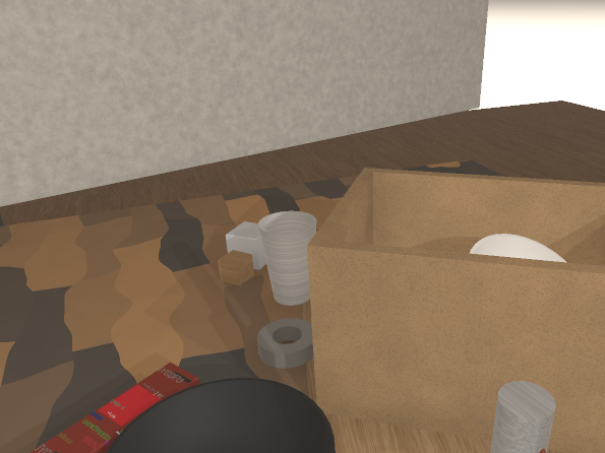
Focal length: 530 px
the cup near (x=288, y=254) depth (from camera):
61.0 centimeters
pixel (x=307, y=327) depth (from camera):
56.9 centimeters
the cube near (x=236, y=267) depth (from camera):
69.3 centimeters
